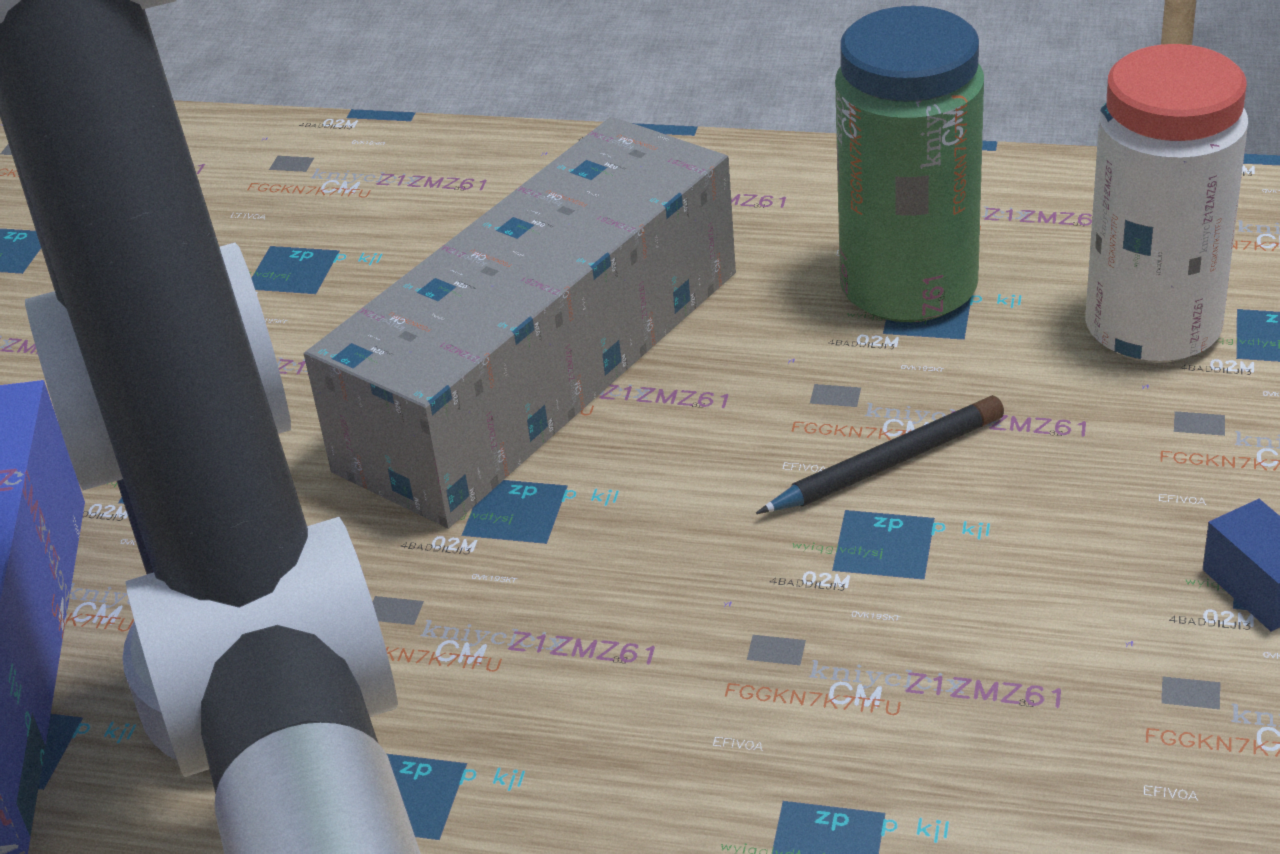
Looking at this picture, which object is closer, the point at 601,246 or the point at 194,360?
the point at 194,360

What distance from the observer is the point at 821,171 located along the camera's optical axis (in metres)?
1.080

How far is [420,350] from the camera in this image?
34.63 inches

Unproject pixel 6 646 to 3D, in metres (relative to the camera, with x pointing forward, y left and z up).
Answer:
(0.782, 0.235, -0.081)

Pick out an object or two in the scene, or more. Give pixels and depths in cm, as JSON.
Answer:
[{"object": "jar", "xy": [909, 162], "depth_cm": 91.5}, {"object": "box", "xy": [522, 319], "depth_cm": 89.0}]

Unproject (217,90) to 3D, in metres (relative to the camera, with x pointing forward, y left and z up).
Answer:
(2.513, 0.502, 0.400)

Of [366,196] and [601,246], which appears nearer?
[601,246]

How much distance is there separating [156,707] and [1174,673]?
15.07 inches

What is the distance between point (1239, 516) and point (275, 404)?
0.377m

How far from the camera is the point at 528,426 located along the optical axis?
91.7 centimetres

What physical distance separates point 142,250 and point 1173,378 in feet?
1.574

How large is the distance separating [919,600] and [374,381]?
238 mm

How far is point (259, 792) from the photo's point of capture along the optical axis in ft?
2.024

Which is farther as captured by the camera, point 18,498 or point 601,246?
point 601,246

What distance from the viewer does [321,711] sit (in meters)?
0.645

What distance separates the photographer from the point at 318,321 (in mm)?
1016

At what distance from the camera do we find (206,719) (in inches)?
26.08

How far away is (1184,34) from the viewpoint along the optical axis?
6.297 ft
